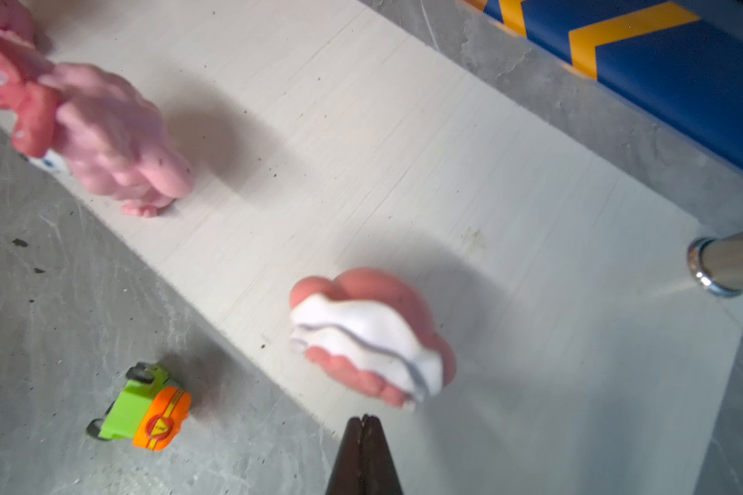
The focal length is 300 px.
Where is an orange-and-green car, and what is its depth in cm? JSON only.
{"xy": [147, 412], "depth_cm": 14.6}
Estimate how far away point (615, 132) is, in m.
0.263
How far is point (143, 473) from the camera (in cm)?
17.3
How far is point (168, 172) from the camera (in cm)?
11.2
